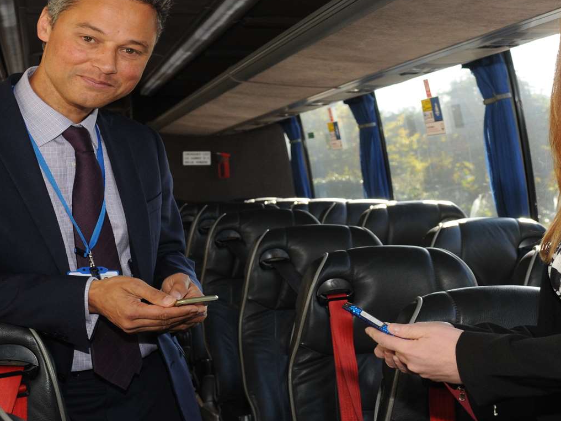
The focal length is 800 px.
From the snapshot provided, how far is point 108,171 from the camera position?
217cm

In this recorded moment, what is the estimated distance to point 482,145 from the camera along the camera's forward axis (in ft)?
29.1

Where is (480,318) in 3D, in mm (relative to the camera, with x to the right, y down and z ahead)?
(572, 307, 2277)

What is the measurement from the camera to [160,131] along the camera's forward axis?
683 inches

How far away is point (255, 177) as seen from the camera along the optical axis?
18.0 metres

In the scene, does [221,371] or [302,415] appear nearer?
[302,415]

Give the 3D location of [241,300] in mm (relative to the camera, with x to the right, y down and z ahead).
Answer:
(-212, 490, 4407)

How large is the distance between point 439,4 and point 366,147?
693cm

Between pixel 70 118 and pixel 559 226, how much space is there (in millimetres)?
1244

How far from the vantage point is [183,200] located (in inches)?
711

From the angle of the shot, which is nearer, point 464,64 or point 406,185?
point 464,64

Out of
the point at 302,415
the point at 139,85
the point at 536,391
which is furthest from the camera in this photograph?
the point at 139,85

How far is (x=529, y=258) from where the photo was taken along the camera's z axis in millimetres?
3892

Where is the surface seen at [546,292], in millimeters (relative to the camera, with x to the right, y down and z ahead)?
(558, 171, 1666)

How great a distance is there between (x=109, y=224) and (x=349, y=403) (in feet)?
4.49

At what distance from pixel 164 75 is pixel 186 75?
7.34 feet

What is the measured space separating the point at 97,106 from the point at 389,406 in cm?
111

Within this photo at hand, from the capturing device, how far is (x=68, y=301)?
1.86 meters

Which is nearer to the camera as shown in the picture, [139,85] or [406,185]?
[406,185]

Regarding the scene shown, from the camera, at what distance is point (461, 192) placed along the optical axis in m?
9.20

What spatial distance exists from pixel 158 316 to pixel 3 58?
931 cm

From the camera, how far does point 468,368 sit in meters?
1.43

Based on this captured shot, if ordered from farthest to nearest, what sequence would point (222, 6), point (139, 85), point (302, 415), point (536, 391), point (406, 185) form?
1. point (139, 85)
2. point (406, 185)
3. point (222, 6)
4. point (302, 415)
5. point (536, 391)
